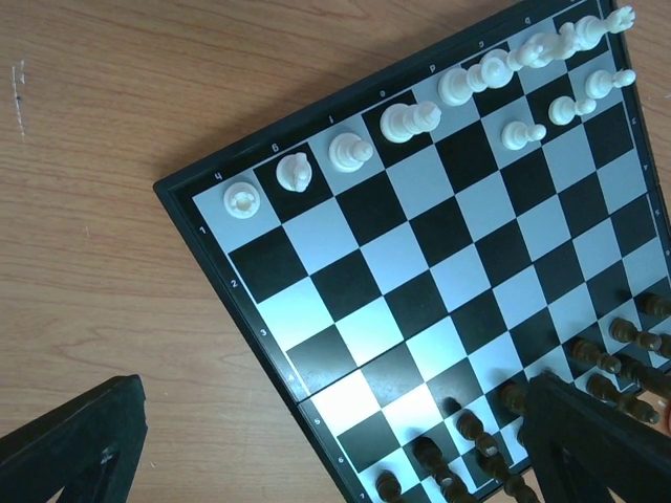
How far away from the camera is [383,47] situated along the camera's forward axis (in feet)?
0.743

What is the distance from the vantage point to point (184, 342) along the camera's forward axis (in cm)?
22.9

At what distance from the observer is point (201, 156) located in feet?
0.702

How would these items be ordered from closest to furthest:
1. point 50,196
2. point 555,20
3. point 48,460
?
point 48,460 < point 50,196 < point 555,20

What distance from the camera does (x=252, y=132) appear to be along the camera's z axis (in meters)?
0.218

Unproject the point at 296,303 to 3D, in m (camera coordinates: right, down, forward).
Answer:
(-0.019, 0.027, 0.223)

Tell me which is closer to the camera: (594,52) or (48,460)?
(48,460)

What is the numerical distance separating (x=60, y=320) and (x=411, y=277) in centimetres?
19.0

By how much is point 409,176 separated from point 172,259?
0.446 feet

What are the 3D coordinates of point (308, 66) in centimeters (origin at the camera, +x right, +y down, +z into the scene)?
(-1.2, -10.0, 21.9)

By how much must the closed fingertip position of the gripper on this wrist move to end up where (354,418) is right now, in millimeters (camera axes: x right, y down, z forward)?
(13, 64, 149)

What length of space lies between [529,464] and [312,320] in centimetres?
19.5

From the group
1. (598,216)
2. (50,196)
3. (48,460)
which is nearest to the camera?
(48,460)

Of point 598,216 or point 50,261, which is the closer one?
point 50,261

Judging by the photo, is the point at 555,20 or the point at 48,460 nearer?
the point at 48,460

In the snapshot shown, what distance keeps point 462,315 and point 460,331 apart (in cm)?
1.0

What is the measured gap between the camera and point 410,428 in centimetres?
25.5

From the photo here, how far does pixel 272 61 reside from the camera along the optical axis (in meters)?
0.214

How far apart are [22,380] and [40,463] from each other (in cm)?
19.2

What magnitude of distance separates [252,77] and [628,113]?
230 mm

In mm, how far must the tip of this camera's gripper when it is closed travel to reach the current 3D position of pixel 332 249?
132

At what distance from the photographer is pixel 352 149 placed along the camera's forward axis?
188 millimetres

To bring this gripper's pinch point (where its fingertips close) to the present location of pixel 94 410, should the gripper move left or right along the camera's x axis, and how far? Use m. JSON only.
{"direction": "left", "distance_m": 0.045}

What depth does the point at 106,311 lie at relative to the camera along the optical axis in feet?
0.709

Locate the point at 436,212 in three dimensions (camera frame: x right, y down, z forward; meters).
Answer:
(0.060, -0.023, 0.232)

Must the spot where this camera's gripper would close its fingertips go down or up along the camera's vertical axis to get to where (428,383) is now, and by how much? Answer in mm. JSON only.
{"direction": "down", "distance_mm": 45}

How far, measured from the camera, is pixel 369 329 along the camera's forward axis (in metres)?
0.236
